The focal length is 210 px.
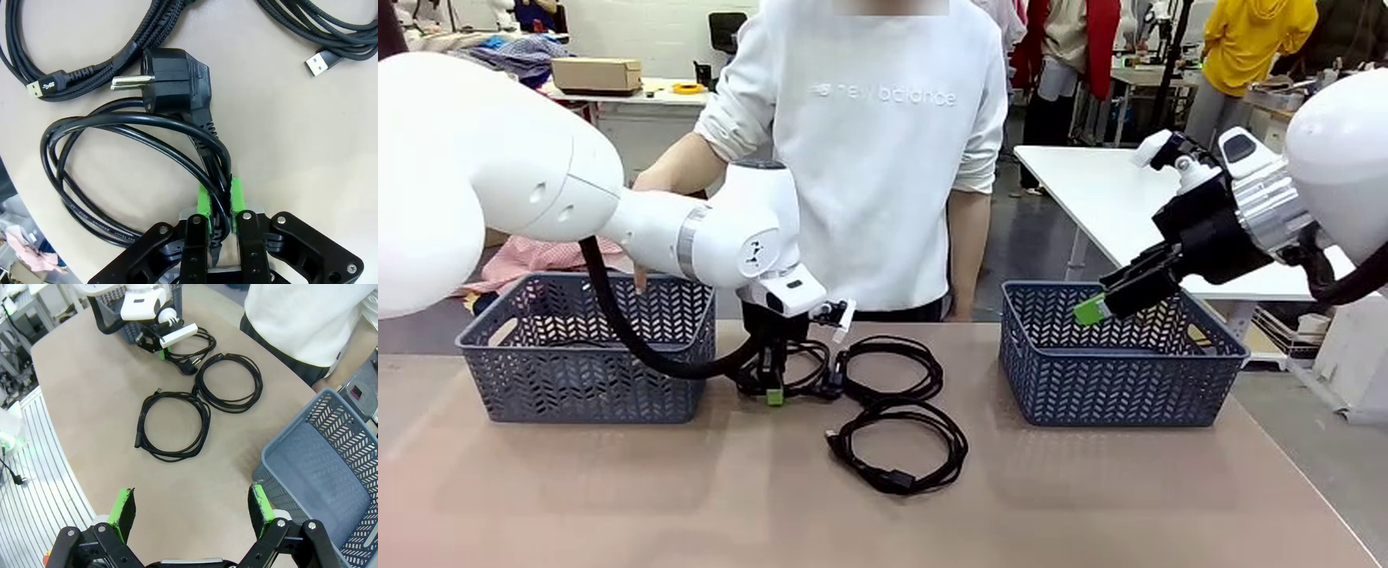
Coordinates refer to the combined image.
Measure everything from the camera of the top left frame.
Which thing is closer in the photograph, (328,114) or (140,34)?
(140,34)

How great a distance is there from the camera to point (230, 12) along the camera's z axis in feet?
0.373

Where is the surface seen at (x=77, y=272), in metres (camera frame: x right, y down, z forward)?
(-0.175, 0.198, 0.259)

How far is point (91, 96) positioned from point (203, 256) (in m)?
0.129

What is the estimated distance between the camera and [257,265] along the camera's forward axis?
0.071 meters

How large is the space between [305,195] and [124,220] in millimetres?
167

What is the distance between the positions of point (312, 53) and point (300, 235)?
0.113 m

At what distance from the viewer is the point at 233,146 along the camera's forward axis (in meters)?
0.151

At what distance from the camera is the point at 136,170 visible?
16.6 cm

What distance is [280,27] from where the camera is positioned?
11.4cm

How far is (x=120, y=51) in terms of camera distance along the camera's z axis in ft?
0.386

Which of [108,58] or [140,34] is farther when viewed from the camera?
[108,58]

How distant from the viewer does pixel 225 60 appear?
12.7 cm

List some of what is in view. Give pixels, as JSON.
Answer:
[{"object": "power cord", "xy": [207, 134]}]

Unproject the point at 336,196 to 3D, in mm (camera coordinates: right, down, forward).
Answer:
(135, 47, 161)

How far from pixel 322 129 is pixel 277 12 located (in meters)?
0.089

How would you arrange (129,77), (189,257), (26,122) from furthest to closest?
(26,122) → (129,77) → (189,257)

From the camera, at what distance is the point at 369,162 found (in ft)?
0.474
